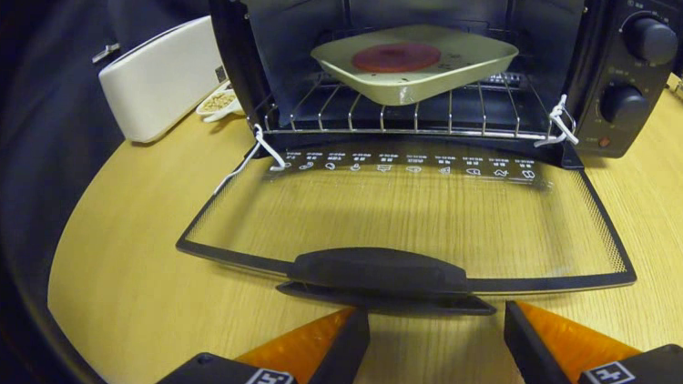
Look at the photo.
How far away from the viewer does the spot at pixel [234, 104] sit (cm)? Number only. 36.2
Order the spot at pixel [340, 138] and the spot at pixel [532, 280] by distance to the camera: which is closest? spot at pixel [532, 280]
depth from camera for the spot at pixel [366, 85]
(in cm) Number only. 18.2
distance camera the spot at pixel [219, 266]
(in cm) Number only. 21.5
